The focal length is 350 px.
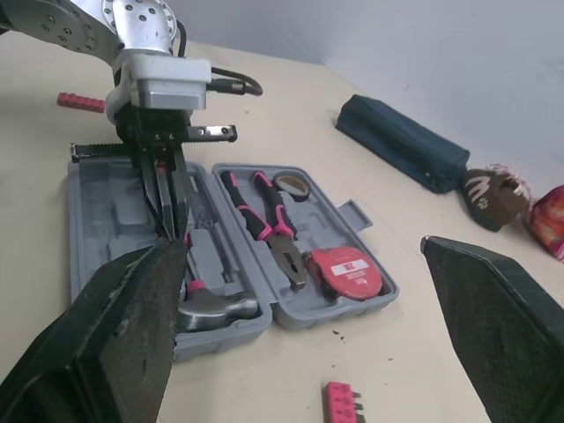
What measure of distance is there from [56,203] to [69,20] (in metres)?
0.145

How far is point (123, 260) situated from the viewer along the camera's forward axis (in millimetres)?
77

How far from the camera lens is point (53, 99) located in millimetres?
380

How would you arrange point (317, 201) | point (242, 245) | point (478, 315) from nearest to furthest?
point (478, 315)
point (242, 245)
point (317, 201)

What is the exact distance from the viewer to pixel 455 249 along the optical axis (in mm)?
85

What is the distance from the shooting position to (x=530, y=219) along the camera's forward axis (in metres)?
0.556

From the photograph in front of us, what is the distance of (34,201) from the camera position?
25.8cm

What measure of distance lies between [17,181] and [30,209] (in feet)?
0.109

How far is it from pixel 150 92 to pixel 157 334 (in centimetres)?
19.0

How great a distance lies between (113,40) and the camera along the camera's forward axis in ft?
0.915

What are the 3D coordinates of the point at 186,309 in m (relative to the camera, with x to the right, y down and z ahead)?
(-0.058, 0.059, 0.211)

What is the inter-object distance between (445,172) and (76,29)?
52.9cm

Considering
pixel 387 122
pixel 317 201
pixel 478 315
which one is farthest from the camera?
pixel 387 122

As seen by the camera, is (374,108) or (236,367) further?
(374,108)

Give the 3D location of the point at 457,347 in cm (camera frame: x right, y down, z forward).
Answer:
(4.2, 3.2, 8.2)

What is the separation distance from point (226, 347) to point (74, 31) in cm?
27.4

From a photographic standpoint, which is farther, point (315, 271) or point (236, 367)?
point (315, 271)

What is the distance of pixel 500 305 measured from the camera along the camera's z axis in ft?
0.216

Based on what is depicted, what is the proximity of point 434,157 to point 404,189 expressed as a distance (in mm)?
99

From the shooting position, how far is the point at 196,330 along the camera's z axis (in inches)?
8.29

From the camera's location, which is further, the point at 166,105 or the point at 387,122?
the point at 387,122

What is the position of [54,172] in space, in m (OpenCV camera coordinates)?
(-0.192, -0.034, 0.290)

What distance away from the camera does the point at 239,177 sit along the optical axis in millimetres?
372
